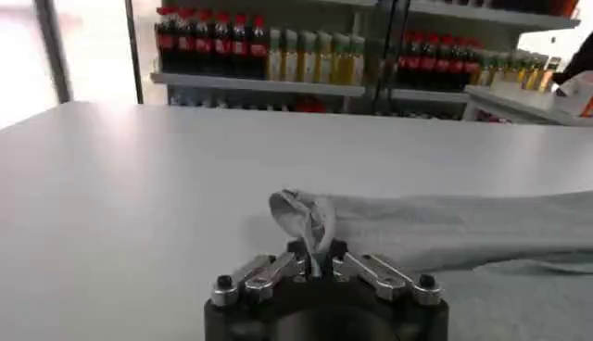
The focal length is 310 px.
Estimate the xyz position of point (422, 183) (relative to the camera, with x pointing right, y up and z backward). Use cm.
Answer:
(14.7, -1.0, -36.0)

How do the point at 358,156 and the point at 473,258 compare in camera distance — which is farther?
the point at 358,156

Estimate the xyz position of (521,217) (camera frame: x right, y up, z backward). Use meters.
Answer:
(0.215, -0.041, -0.292)

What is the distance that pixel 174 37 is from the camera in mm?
1170

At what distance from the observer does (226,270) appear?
0.675 ft

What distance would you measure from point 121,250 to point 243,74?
115.6cm

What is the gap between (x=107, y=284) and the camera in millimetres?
184

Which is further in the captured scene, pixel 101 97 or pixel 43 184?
pixel 101 97

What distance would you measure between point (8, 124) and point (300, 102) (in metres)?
1.801

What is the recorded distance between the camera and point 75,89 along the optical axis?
178.1cm

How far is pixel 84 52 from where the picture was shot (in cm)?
171.0

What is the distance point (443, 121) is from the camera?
0.626 m

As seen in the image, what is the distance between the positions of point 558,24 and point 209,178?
70.94 inches

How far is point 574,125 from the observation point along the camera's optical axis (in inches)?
32.84

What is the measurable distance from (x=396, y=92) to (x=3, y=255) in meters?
1.394

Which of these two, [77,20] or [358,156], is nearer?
[358,156]

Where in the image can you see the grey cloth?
[311,218]

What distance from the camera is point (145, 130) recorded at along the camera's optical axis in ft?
1.411
